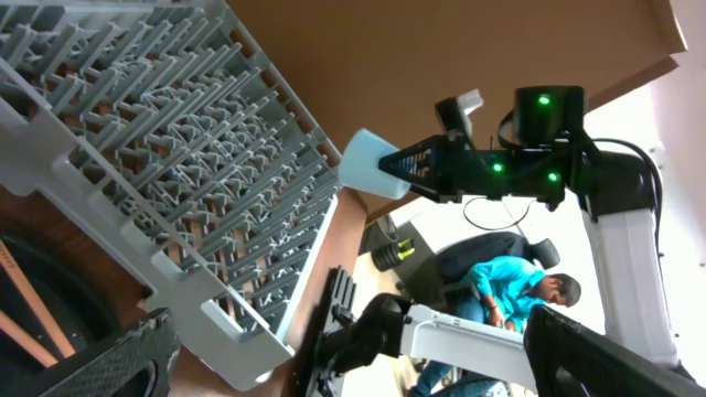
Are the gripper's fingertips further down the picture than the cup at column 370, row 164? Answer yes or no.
Yes.
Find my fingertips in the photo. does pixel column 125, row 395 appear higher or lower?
Lower.
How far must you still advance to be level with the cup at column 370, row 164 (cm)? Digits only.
34.7
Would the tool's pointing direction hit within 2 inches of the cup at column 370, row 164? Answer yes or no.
No.
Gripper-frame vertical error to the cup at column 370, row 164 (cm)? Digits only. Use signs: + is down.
8.5
